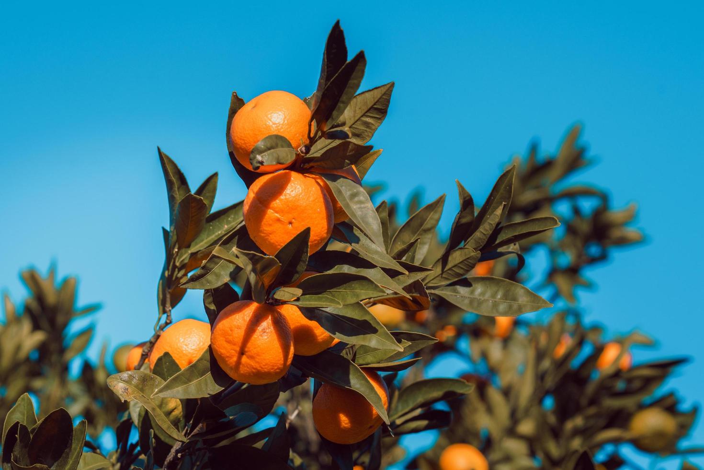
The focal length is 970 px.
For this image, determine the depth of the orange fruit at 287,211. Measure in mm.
632 mm
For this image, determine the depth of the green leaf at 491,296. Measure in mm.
747 mm
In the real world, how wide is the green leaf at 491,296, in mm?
29 mm
